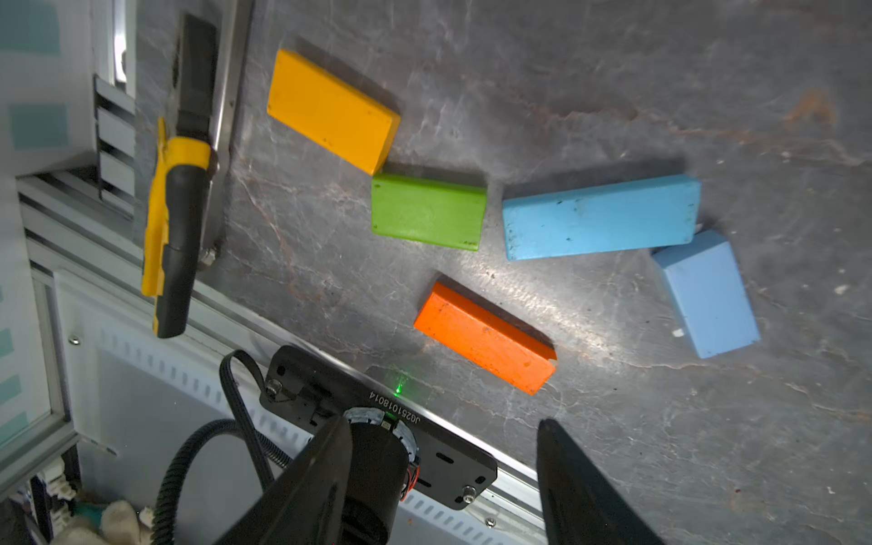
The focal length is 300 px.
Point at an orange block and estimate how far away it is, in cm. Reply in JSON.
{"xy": [479, 335], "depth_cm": 18.7}
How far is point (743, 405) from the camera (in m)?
0.192
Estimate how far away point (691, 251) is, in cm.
15.0
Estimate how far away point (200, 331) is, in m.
0.249
